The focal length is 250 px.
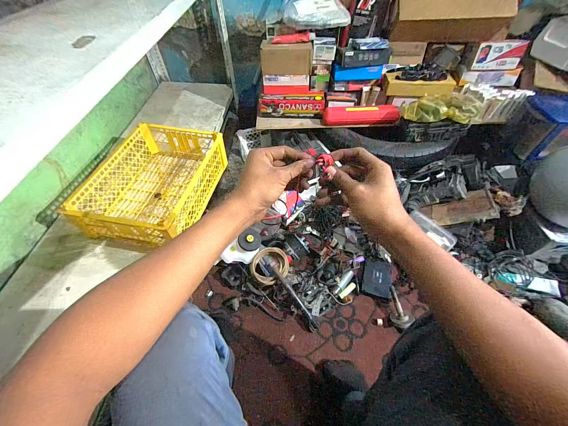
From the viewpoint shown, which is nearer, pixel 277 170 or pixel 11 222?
pixel 277 170

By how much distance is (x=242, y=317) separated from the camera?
2.513ft

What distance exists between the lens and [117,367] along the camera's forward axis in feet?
0.75

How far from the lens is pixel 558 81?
87.8 centimetres

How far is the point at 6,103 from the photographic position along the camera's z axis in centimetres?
36.7

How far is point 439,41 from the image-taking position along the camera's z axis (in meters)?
0.91

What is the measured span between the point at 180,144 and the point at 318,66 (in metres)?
0.59

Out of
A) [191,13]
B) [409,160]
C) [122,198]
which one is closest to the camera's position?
[122,198]

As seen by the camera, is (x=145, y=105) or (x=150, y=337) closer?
(x=150, y=337)

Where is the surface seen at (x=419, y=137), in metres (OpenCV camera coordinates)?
(0.506, -0.282, 0.916)

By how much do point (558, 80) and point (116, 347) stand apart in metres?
1.44

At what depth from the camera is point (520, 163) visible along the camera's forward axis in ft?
3.10

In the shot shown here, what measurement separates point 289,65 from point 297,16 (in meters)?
0.15

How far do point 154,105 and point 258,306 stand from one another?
103.1 cm

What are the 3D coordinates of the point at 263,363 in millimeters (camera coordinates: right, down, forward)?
(-61, 433, 710)

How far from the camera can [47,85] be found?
409 millimetres

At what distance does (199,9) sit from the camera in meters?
1.09

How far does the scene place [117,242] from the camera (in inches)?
28.98

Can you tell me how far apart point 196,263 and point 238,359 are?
0.58 metres

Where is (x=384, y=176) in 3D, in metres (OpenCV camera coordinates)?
(0.131, -0.047, 0.319)

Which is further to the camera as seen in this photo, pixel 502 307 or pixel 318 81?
pixel 318 81

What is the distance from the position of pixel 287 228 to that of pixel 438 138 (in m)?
0.65

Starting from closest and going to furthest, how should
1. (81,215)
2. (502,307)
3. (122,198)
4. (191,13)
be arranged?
(502,307), (81,215), (122,198), (191,13)
